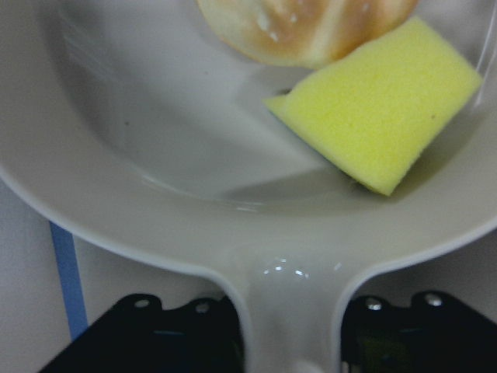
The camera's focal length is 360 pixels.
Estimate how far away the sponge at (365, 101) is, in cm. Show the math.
Real size ≈ 6.3 cm
Edges: (322, 154), (428, 26)
Apparent size = √((428 − 322)² + (154 − 26)²) = 166 px
Distance = focal length × real size ÷ apparent size = 360 × 6.3 ÷ 166 = 13.7 cm
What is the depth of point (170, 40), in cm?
16.2
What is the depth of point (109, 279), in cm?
17.9
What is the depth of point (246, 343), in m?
0.102
